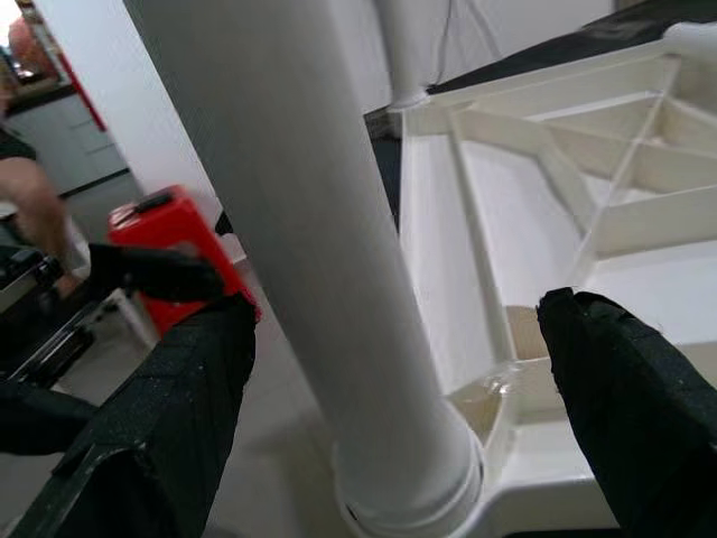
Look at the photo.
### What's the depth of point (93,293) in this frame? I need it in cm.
Point (93,293) sits about 22.4 cm away.

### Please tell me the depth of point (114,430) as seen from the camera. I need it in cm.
It's 6.1 cm away.

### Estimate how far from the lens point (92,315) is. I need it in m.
It's about 0.219 m away.

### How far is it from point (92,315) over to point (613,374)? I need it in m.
Around 0.226 m.

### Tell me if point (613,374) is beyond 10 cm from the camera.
no

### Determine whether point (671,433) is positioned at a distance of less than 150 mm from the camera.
yes

